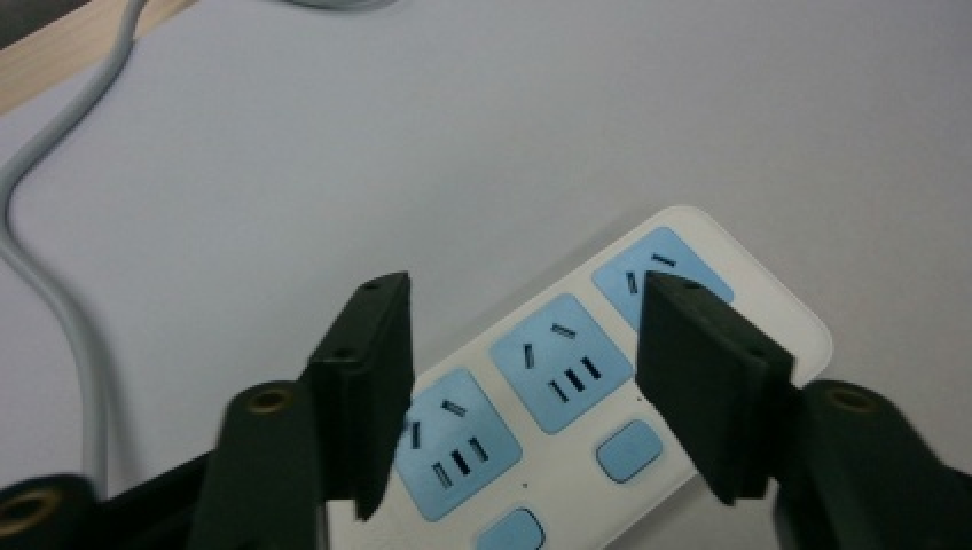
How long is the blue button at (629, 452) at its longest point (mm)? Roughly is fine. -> 17 millimeters
